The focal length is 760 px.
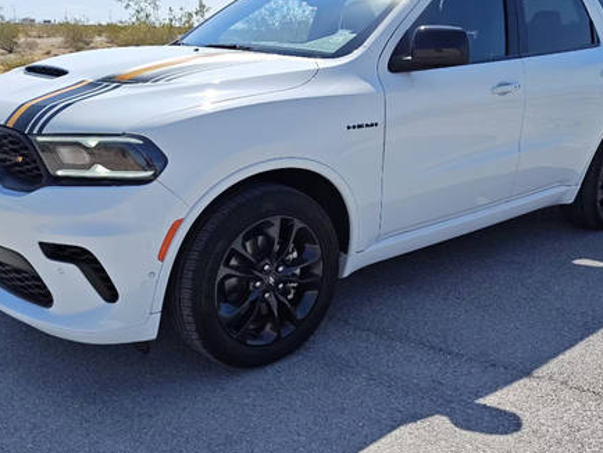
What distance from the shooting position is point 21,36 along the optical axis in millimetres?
42707

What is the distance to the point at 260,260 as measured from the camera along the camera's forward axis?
3379 millimetres

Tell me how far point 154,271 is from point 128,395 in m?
0.63

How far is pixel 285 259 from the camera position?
3.49 meters

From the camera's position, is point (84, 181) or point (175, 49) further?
point (175, 49)

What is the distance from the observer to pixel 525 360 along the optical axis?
360 cm

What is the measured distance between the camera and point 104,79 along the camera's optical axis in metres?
3.36

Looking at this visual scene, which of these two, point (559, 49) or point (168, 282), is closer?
point (168, 282)

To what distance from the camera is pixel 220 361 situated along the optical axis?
3.36 m

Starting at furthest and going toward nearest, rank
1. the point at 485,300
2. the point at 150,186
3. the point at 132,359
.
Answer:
the point at 485,300 → the point at 132,359 → the point at 150,186

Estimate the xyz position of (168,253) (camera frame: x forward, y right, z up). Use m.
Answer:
(3.03, -0.53, -0.11)

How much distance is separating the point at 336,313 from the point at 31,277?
164 centimetres

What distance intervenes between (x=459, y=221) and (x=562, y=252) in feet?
4.22

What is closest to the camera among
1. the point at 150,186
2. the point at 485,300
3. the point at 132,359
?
the point at 150,186

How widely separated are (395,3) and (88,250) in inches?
79.9

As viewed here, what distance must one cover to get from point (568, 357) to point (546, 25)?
87.8 inches

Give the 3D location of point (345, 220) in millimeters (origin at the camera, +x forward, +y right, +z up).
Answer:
(3758, 217, 31)

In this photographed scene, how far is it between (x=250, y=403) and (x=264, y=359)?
0.31 metres

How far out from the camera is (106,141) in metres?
2.91

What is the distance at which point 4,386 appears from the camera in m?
3.31

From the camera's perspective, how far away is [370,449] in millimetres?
2873

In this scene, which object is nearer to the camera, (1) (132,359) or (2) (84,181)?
(2) (84,181)

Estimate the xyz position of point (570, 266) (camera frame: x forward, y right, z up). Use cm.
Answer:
(495, 177, -26)
